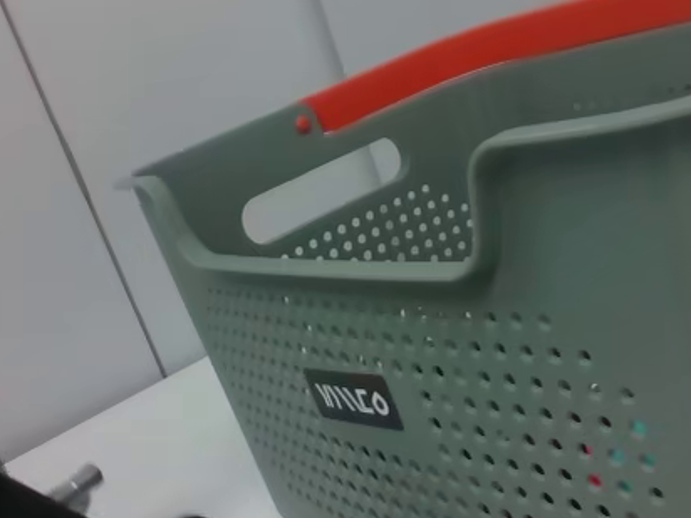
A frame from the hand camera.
Say the depth of the point at x=72, y=131. Answer in a sentence. Answer: The point at x=72, y=131 sits about 79.0 cm away.
Distance of the point at x=153, y=17 from the lens? Tell me briefly. Answer: Somewhere near 81.2 cm.
Along the viewing direction, how far away is the point at x=319, y=253? Answer in a sentence. Answer: It's roughly 56.3 cm from the lens.
Checking: how far is the point at x=242, y=463 from the point at x=401, y=82? Tell me briefly. Answer: roughly 24.8 cm
